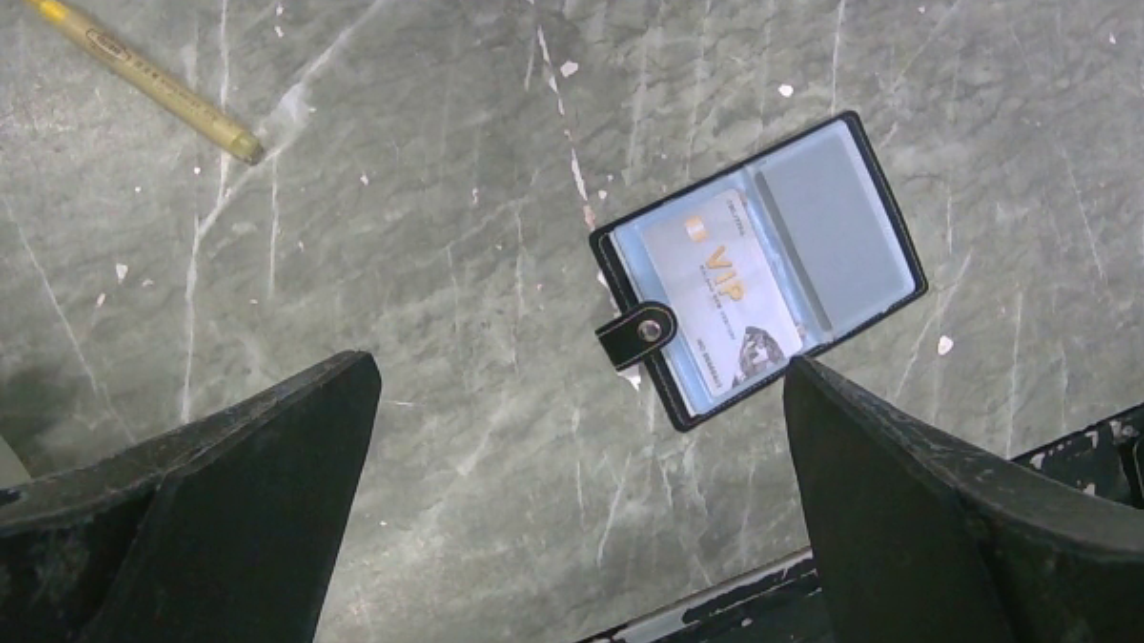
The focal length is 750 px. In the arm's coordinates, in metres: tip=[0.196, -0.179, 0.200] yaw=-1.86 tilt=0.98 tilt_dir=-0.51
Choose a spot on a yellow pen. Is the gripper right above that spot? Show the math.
Yellow pen: at (136, 71)
Spot straight below the gripper: (486, 353)
Error right in the image ≈ -0.140 m
Error up in the image ≈ 0.111 m
Image right, in the arm's axes = (cos(yaw), sin(yaw)) = (cos(-1.86), sin(-1.86)) = (-0.285, -0.958)
Image up, in the arm's axes = (-sin(yaw), cos(yaw)) = (0.958, -0.285)
Move = error right × image right + error up × image up = -0.140 × (-0.285, -0.958) + 0.111 × (0.958, -0.285) = (0.146, 0.102) m
Target = tip + move = (0.196, -0.179) + (0.146, 0.102) = (0.342, -0.077) m
Distance to move = √(0.146² + 0.102²) = 0.178 m
Lined up (within 0.02 m)? 0.178 ≥ 0.02, so no
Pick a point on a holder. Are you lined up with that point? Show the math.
Holder: at (822, 228)
Spot straight below the gripper: (486, 353)
Error right in the image ≈ 0.163 m
Error up in the image ≈ 0.061 m
Image right, in the arm's axes = (cos(yaw), sin(yaw)) = (cos(-1.86), sin(-1.86)) = (-0.285, -0.958)
Image up, in the arm's axes = (-sin(yaw), cos(yaw)) = (0.958, -0.285)
Move = error right × image right + error up × image up = 0.163 × (-0.285, -0.958) + 0.061 × (0.958, -0.285) = (0.012, -0.174) m
Target = tip + move = (0.196, -0.179) + (0.012, -0.174) = (0.208, -0.353) m
Distance to move = √(0.012² + (-0.174)²) = 0.174 m
Lined up (within 0.02 m)? 0.174 ≥ 0.02, so no
